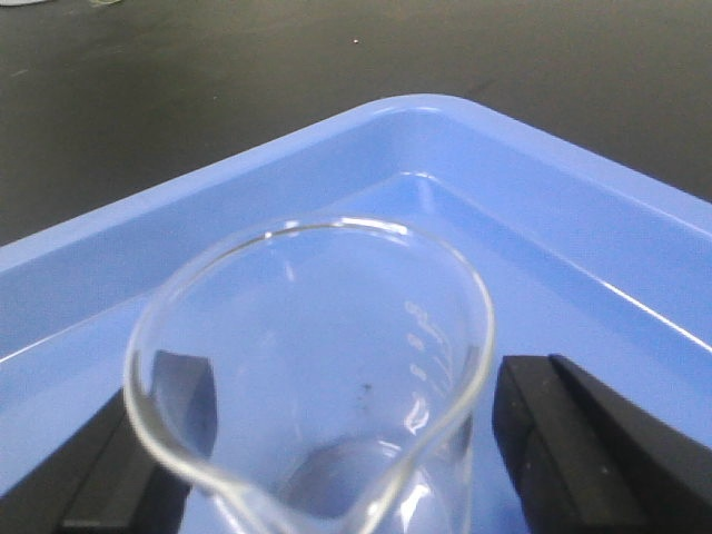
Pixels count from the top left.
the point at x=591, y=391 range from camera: 8.9 centimetres
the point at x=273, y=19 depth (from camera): 47.4 centimetres
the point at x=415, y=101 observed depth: 22.9 centimetres
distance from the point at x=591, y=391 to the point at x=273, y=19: 45.7 centimetres
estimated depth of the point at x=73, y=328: 19.1 centimetres
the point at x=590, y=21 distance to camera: 40.1 centimetres
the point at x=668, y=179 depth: 23.9 centimetres
